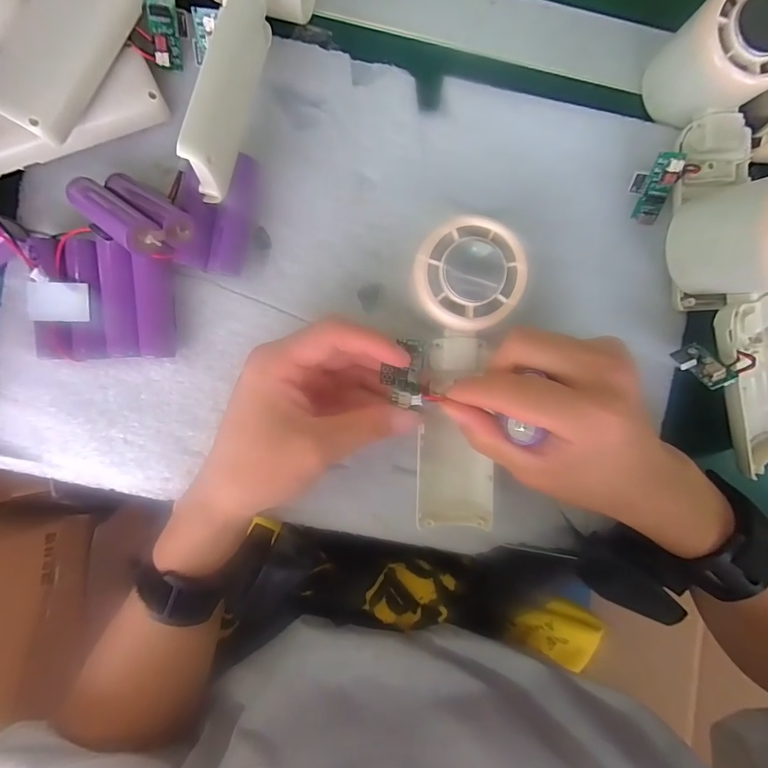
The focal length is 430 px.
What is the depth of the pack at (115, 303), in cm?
24.1
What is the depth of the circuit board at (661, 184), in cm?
25.0
